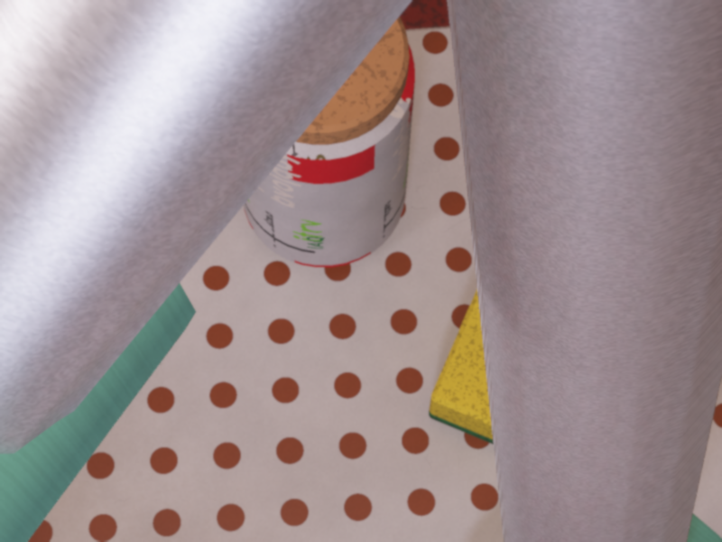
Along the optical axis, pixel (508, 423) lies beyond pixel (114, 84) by 8.0 in.
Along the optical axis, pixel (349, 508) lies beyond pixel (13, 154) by 21.9 in.
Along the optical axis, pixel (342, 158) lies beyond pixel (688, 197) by 16.3 in.
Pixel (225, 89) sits 8.7 in from the camera.
